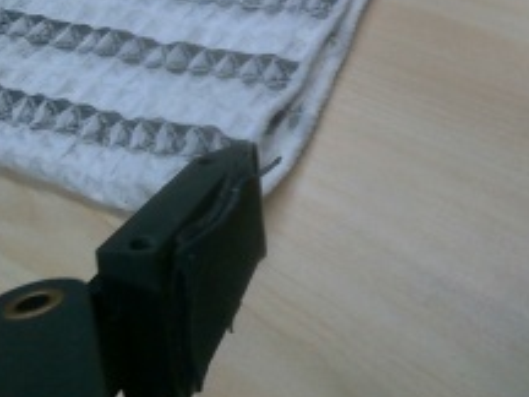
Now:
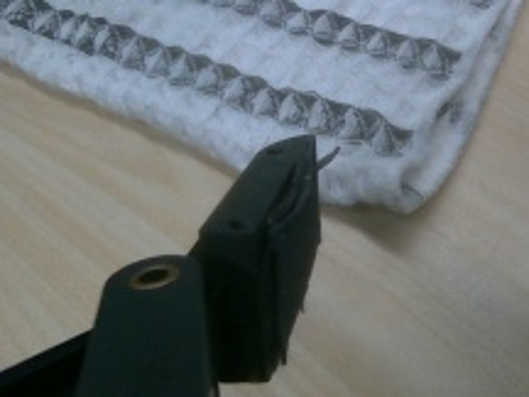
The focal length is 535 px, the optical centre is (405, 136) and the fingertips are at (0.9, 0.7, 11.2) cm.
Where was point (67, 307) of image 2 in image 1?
out of view
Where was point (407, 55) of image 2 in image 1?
[252, 71]
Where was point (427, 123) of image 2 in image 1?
[261, 131]
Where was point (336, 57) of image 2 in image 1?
[186, 83]
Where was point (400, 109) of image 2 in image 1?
[237, 121]
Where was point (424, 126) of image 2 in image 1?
[258, 133]
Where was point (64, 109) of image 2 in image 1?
out of view
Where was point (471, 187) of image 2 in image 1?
[311, 185]
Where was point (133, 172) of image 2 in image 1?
out of view
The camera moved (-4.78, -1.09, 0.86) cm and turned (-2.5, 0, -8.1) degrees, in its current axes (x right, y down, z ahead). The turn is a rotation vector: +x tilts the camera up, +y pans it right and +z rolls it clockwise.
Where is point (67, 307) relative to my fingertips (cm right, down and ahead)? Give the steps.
Match in image 1: out of view, so can't triangulate
Estimated depth ≈ 13.4 cm
Right of the camera = (x - centre x) * depth / focal length = (67 - 405) * 13.4 / 535 = -8.5 cm
Down from the camera = (y - centre y) * depth / focal length = (307 - 136) * 13.4 / 535 = 4.3 cm
From the fingertips = (right, down, depth) - fingertips = (-8.5, 4.3, 13.4) - (0.9, 0.7, 11.2) = (-9.4, 3.6, 2.2) cm
Would the fingertips close on that exact spot? no
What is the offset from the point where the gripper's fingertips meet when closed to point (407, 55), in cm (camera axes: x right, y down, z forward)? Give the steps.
Match in image 1: (252, 71)
Lens distortion: small
With the camera's turn undone = (252, 71) rotated by (2.5, 0, 8.1) degrees = (263, 26)
Parallax in x = 263 - 407 = -144 px
Pixels from centre = 263 - 405 = -142 px
Depth = (focal length * move right - pixels from centre * move ahead) / parallax = (535 * (-4.78) - (-142) * 0.86) / (-144) = (-2557.3 - (-122.12)) / (-144) = -2435.18 / (-144) = 16.9 cm
Right of the camera = (x - centre x) * depth / focal length = (407 - 405) * 16.9 / 535 = 0.1 cm
Down from the camera = (y - centre y) * depth / focal length = (55 - 136) * 16.9 / 535 = -2.6 cm
From the fingertips = (right, down, depth) - fingertips = (0.1, -2.6, 16.9) - (0.9, 0.7, 11.2) = (-0.8, -3.3, 5.7) cm
Would the fingertips close on that exact spot? no
